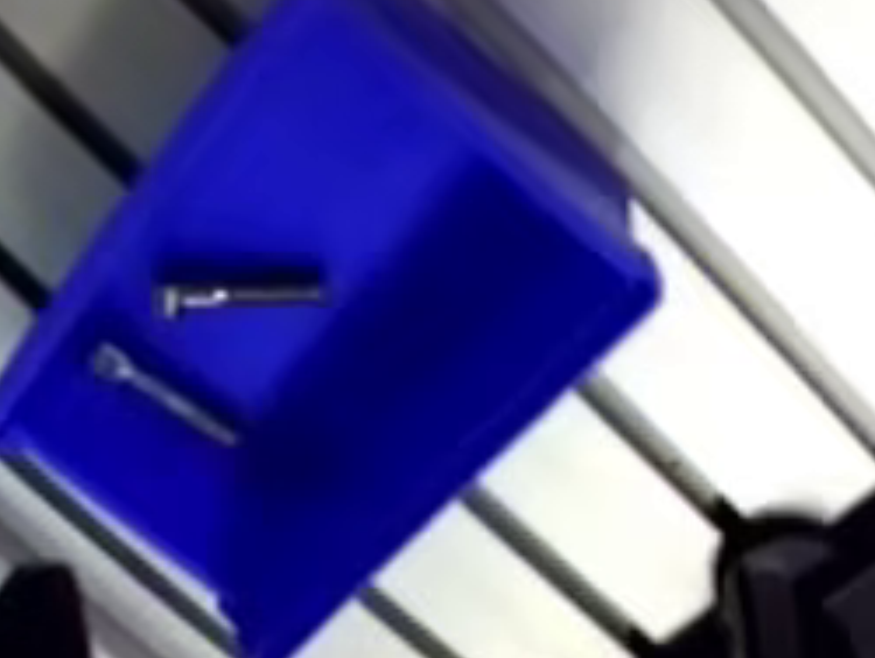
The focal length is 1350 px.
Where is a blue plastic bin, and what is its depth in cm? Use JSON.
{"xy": [365, 162], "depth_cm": 34.1}
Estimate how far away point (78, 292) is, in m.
0.282
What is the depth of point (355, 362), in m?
0.368
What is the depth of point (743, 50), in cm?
33.1
